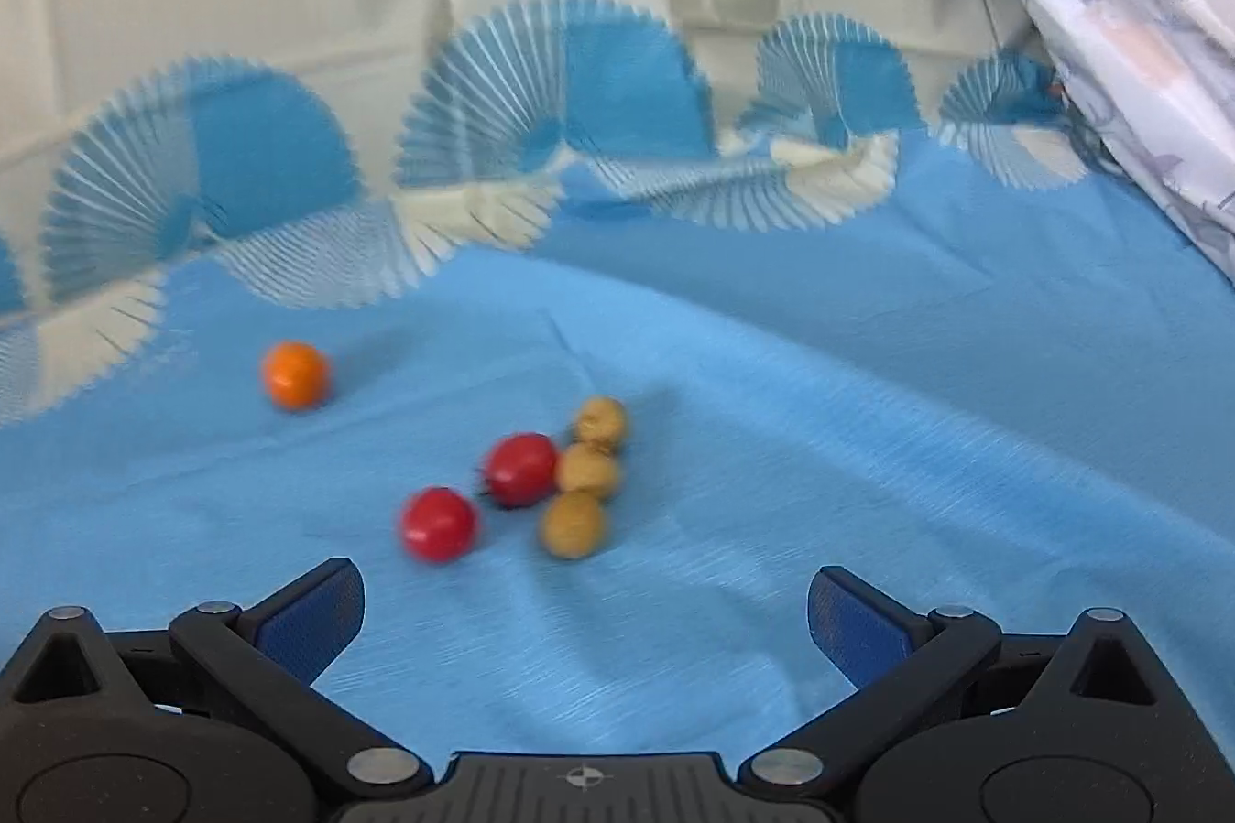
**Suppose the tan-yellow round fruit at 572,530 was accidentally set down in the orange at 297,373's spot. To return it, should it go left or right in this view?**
right

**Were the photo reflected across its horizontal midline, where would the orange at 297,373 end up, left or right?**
left

